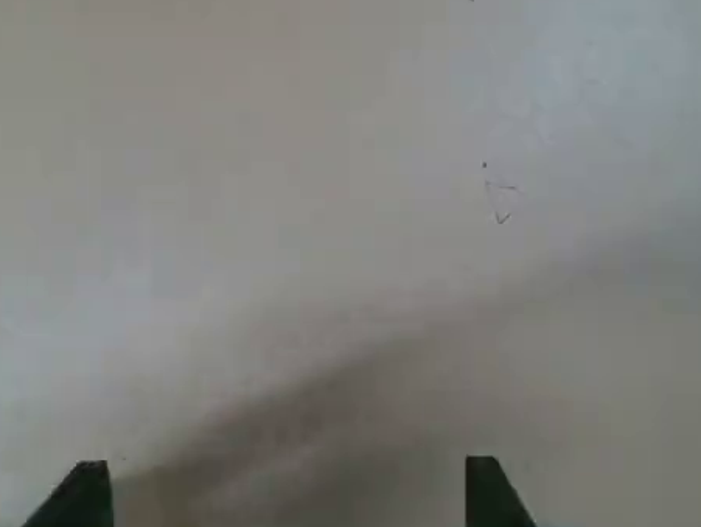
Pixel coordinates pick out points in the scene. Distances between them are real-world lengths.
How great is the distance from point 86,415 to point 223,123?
0.190 m

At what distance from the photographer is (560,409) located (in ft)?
1.004

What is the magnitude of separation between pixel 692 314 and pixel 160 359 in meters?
0.276

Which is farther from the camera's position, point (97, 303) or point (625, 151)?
point (97, 303)

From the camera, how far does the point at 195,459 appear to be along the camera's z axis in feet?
1.119

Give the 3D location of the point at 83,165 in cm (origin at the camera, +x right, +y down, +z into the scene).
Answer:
(-15.2, -5.6, 33.5)

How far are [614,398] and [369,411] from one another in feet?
0.402

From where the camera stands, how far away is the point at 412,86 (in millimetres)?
303

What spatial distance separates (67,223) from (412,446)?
0.756ft

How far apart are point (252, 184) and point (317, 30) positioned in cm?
8.7

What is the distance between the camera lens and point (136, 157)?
1.082 feet

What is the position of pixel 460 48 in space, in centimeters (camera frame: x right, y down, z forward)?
(5.4, -10.6, 29.7)

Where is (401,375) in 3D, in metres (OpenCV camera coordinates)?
(0.027, 0.058, 0.317)

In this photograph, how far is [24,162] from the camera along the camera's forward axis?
0.341m

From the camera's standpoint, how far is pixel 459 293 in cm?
30.9

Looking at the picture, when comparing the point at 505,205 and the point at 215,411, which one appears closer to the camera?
the point at 505,205

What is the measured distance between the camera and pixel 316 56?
1.013 ft

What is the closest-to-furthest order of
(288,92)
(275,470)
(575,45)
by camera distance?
(575,45)
(288,92)
(275,470)

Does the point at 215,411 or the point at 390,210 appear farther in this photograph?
the point at 215,411

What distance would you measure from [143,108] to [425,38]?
156 mm

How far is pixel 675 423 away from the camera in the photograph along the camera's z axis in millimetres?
298

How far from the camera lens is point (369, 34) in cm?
30.4

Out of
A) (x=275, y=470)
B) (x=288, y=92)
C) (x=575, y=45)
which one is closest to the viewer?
(x=575, y=45)
